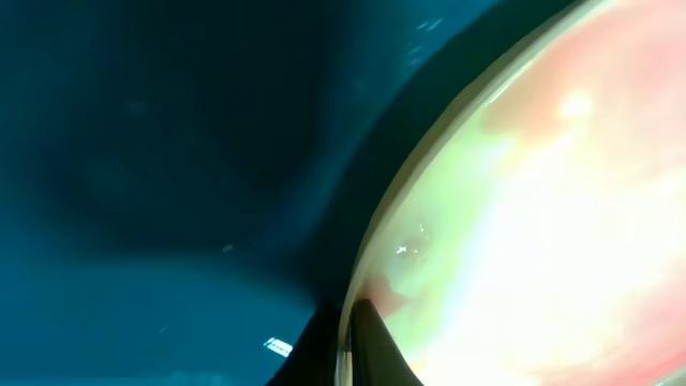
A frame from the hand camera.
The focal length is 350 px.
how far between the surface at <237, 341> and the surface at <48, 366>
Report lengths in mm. 50 mm
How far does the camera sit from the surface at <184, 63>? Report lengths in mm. 65 mm
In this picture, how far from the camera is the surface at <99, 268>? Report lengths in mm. 82 mm
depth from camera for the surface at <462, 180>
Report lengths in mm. 82 mm
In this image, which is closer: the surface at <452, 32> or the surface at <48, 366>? The surface at <452, 32>
